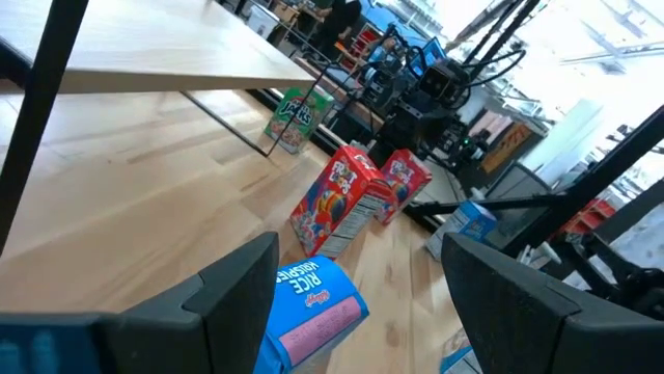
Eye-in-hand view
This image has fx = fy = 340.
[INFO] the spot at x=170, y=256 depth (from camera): 280 mm
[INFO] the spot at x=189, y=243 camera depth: 304 mm
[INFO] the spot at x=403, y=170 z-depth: 597 mm
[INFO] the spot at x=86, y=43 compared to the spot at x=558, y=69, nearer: The spot at x=86, y=43
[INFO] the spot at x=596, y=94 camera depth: 3998 mm
